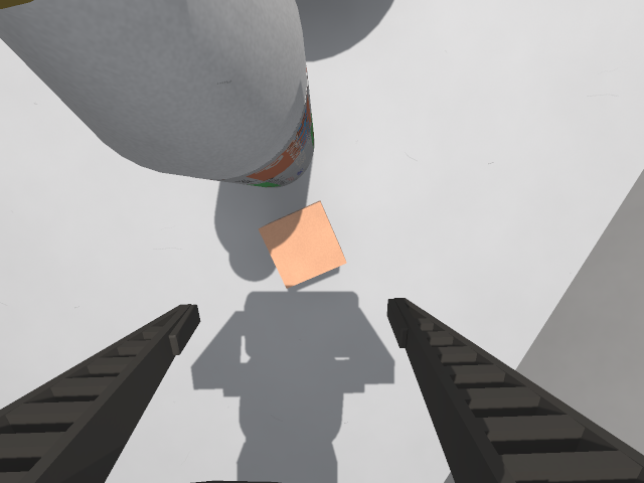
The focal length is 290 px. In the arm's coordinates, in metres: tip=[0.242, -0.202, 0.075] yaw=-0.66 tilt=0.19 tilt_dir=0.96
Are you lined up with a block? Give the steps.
Block: at (303, 245)
Going straight down, the gripper lands at: (302, 272)
Gap right in the picture: about 0.001 m
Gap up in the picture: about 0.015 m
Picture right, in the arm's axes = (cos(yaw), sin(yaw)) = (cos(-0.66), sin(-0.66)) = (0.790, -0.613)
Picture up, in the arm's axes = (-sin(yaw), cos(yaw)) = (0.613, 0.790)
Move = gap right * picture right + gap up * picture up = 0.001 * (0.790, -0.613) + 0.015 * (0.613, 0.790) = (0.010, 0.011) m
Target = tip + move = (0.242, -0.202) + (0.010, 0.011) = (0.252, -0.191) m
Length of the move = sqrt(0.010^2 + 0.011^2) = 0.015 m
Lined up (within 0.02 m)? 0.015 < 0.02, so yes
